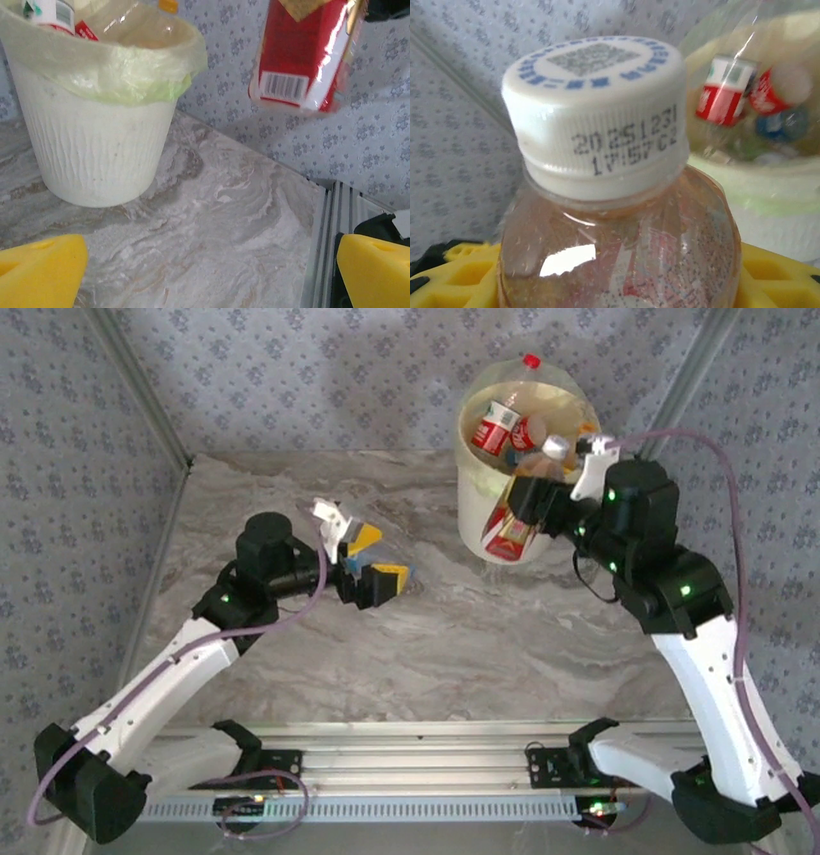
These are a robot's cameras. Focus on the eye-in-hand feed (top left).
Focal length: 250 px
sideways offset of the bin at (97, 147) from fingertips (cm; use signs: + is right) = -16.0
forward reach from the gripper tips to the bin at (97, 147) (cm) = 25.0
